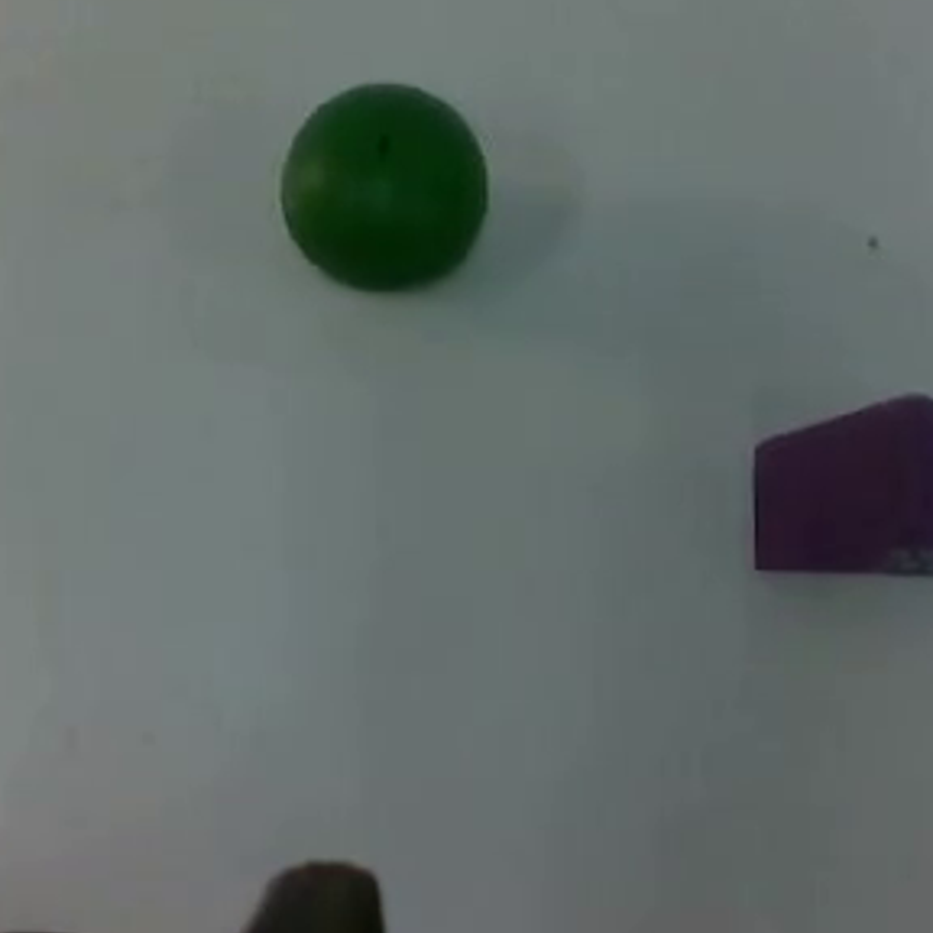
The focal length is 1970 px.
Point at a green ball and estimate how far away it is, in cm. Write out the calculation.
Pixel: (383, 183)
Opposite edges: (383, 85), (383, 293)
Apparent span = 293 − 85 = 208 px
Physical span ≈ 4.4 cm
Distance = focal length × physical span ÷ apparent span = 1970 × 4.4 ÷ 208 = 41.7 cm
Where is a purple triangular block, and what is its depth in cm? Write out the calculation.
Pixel: (898, 494)
Opposite edges: (895, 573), (902, 398)
Apparent span = √((902 − 895)² + (573 − 398)²) = 175 px
Physical span ≈ 3.5 cm
Distance = focal length × physical span ÷ apparent span = 1970 × 3.5 ÷ 175 = 39.4 cm
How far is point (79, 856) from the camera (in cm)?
39.1
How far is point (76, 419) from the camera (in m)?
0.43
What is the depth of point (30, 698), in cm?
40.4
